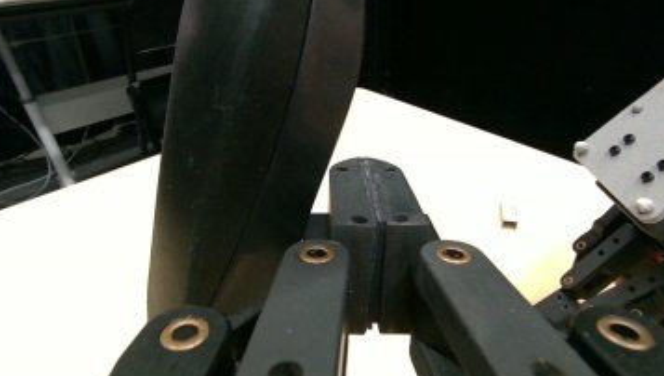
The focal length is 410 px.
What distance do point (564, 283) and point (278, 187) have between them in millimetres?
217

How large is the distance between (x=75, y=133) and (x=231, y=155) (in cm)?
198.0

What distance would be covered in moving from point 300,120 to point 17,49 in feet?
6.43

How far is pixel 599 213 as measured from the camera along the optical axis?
1.244ft

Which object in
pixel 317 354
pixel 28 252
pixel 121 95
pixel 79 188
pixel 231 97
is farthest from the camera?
pixel 121 95

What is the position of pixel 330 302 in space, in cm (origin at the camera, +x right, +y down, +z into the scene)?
(0.0, 1.8, 6.3)

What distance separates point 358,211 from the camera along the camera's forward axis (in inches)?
3.52

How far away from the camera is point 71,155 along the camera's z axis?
173.2 cm

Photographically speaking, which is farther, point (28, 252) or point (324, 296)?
point (28, 252)

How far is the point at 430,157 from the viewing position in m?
0.48

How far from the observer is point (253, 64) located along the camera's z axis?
7.4 cm

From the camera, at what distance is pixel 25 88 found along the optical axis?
4.443 ft

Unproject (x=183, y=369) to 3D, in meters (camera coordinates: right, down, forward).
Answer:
(-0.019, 0.024, 0.052)

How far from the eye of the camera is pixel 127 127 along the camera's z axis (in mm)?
2015

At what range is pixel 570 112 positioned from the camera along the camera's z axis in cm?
97.2

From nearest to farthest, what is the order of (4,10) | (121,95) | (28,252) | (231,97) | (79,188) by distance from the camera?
(231,97), (28,252), (79,188), (4,10), (121,95)

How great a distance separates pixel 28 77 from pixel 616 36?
195.6 centimetres

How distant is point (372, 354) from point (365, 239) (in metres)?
0.21

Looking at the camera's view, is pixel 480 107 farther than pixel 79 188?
Yes

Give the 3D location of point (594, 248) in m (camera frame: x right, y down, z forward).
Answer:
(0.150, 0.035, 0.229)

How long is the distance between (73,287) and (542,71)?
104.2cm

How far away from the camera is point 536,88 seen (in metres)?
1.01
